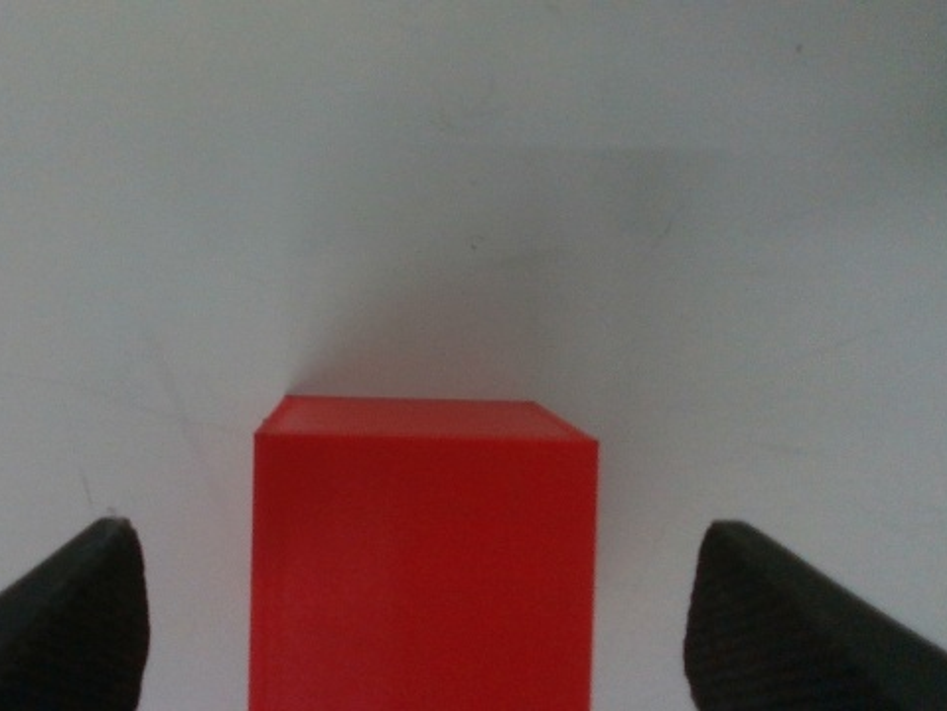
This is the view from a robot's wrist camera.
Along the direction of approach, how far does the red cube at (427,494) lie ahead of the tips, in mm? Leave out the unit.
15
